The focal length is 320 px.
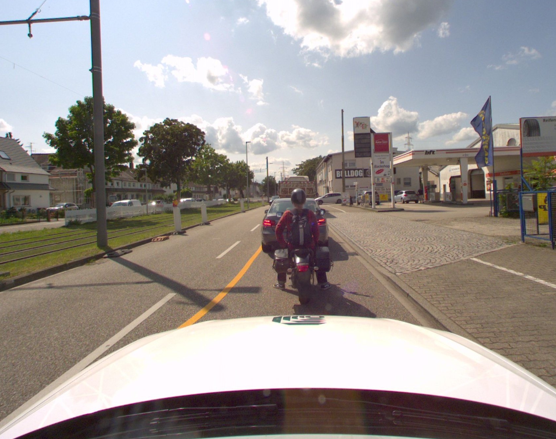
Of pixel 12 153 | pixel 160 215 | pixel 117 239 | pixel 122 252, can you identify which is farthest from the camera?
pixel 12 153

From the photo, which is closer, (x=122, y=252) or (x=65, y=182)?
(x=122, y=252)

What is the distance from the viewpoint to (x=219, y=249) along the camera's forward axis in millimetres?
9529

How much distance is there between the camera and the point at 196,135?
131 ft

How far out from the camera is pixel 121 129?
82.5ft

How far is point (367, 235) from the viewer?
36.9ft

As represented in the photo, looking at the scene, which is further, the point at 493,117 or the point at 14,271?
the point at 493,117

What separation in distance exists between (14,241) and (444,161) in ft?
111

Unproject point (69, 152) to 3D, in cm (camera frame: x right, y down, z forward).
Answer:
(-1481, -474, 2327)

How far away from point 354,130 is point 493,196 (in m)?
11.8

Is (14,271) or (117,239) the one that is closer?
(14,271)

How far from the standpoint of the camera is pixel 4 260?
31.7 feet

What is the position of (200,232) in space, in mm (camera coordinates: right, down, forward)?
(-3507, 541, 14865)

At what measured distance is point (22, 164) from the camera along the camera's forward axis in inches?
1664

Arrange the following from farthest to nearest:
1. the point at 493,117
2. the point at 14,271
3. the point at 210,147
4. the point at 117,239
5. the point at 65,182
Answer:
the point at 210,147
the point at 65,182
the point at 493,117
the point at 117,239
the point at 14,271

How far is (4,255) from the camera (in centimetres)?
1059

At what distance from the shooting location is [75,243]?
1322 cm

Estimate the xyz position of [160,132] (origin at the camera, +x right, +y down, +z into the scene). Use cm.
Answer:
(-1419, -1052, 3874)

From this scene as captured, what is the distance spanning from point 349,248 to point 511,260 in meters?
3.91

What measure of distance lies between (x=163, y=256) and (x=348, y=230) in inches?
290

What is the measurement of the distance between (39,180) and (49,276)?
4430cm

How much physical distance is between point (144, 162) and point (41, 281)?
124ft

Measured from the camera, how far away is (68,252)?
33.4ft
